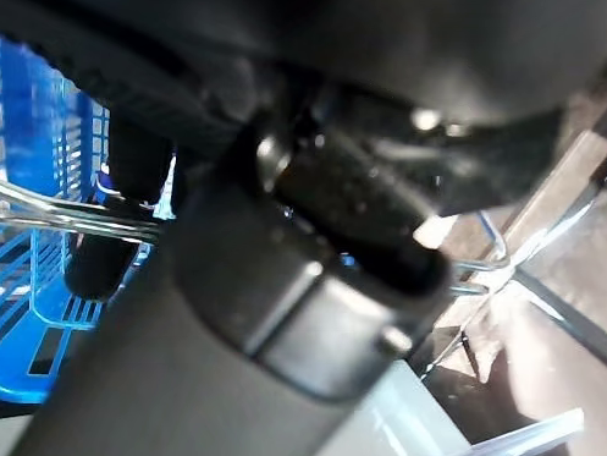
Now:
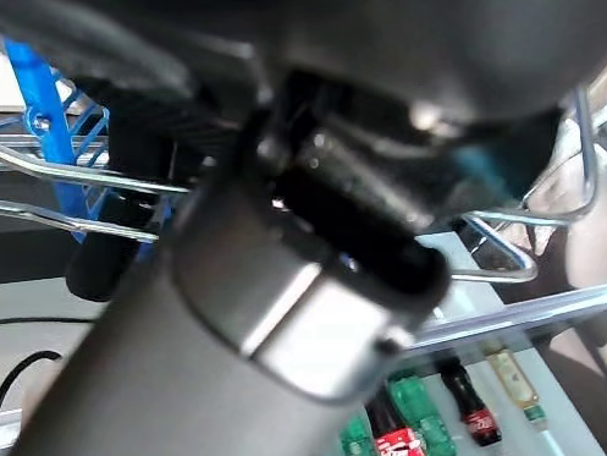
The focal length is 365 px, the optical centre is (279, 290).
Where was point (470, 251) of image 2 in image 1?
[420, 377]
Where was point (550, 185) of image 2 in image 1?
[482, 315]
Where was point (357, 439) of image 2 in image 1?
out of view
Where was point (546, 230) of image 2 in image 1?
[486, 358]
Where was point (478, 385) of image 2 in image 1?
out of view
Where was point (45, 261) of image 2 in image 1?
out of view
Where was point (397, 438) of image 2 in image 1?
out of view
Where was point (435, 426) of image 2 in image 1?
out of view
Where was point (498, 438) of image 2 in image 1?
out of view
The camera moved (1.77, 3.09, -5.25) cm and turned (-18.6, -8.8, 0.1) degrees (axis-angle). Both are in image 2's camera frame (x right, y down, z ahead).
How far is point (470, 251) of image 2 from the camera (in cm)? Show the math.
In image 1: (420, 377)
Lens distortion: small
Without the rotation = (420, 377) rotated by (18.6, 8.8, -0.1) degrees = (485, 258)
Disparity in x = 485 − 470 = 15 px
Pixels from centre = 485 − 279 = 206 px
Depth = (focal length × move right − pixels from centre × move ahead) ÷ disparity = (365 × 1.77 − 206 × (-5.25)) ÷ 15 = (646.05 − (-1081.5)) ÷ 15 = 1727.55 ÷ 15 = 115.2 cm
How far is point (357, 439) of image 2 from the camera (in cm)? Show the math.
In image 1: out of view, so can't triangulate
Depth ≈ 71.0 cm
